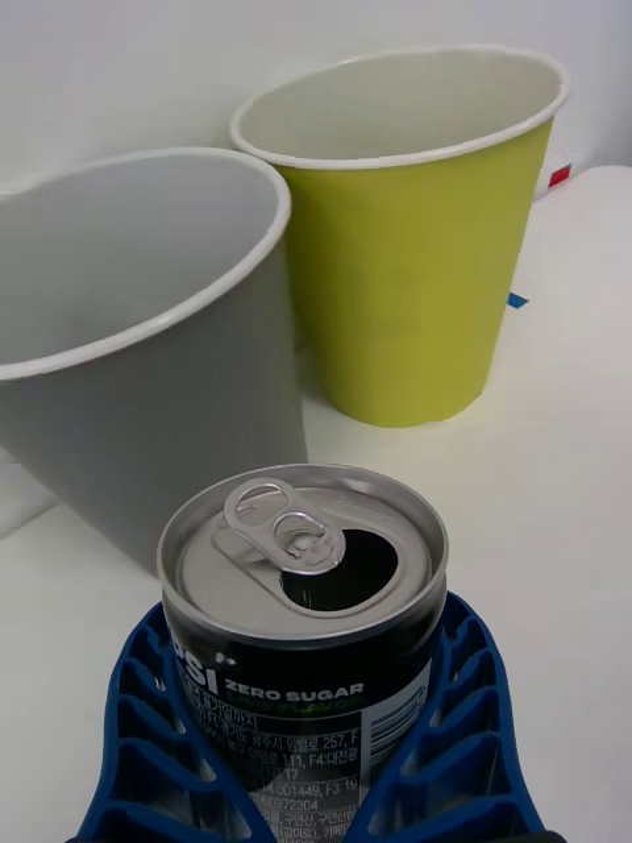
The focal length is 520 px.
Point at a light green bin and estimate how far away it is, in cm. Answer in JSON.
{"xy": [415, 252], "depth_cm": 30.6}
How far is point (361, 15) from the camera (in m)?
0.385
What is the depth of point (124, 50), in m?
0.313
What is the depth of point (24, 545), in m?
0.423
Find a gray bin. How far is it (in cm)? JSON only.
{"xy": [146, 397], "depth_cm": 22.4}
